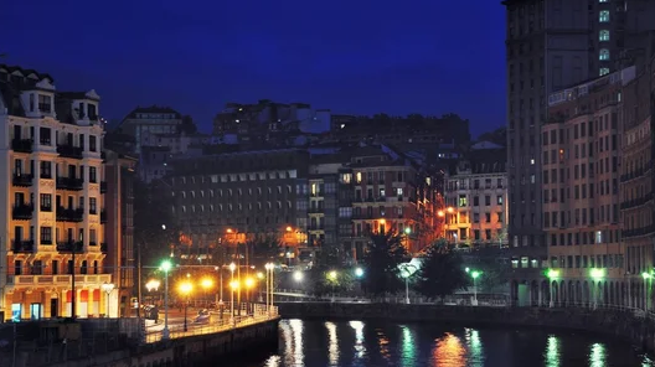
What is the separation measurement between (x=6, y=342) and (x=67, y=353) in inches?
123

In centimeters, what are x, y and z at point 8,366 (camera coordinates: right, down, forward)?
(-1433, 821, 6274)

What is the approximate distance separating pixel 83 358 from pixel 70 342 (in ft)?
15.7

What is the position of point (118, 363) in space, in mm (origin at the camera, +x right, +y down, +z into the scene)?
(-11791, 10180, 78847)

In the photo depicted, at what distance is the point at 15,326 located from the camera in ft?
256

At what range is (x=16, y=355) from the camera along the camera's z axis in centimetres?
6450

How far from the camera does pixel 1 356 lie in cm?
6378

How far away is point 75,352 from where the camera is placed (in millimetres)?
72923

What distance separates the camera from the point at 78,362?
2804 inches

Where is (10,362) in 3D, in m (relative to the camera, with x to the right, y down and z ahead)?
(-14.41, 8.15, 63.59)

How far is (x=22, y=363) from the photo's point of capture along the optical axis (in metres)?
63.8

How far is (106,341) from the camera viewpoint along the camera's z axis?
78.7 metres

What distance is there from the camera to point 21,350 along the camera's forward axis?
6969 centimetres

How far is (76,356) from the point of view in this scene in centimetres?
7217

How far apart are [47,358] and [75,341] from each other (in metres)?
10.5

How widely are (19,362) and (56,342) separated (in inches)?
555
